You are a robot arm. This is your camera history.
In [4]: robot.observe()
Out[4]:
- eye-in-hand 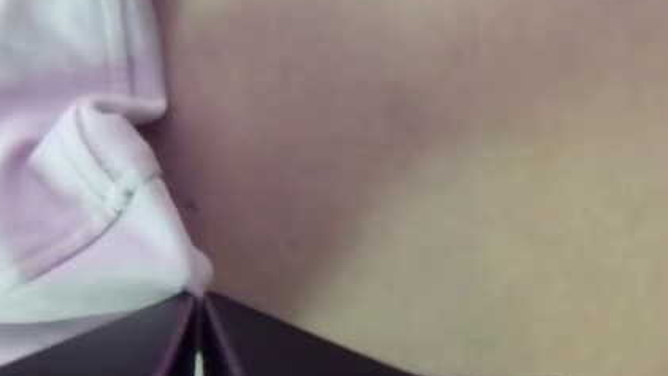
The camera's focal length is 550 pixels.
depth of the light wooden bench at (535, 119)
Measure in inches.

6 inches

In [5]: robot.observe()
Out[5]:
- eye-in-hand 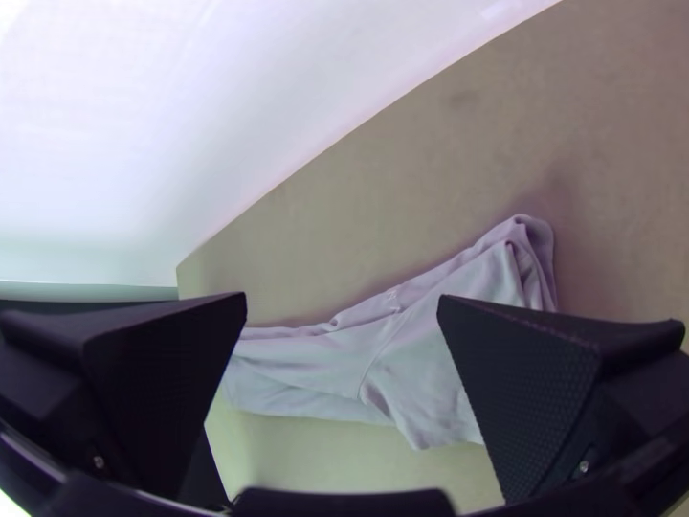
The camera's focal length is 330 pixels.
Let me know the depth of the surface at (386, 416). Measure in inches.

13 inches

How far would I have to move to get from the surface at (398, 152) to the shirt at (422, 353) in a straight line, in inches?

8 inches

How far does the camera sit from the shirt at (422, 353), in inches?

12 inches

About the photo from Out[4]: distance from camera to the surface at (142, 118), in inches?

5 inches

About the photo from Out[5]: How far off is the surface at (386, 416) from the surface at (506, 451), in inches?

11 inches

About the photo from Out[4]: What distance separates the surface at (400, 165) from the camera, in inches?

6 inches

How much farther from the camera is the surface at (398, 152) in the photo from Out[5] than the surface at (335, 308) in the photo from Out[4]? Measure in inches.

7 inches

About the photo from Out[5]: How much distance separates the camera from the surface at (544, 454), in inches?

2 inches

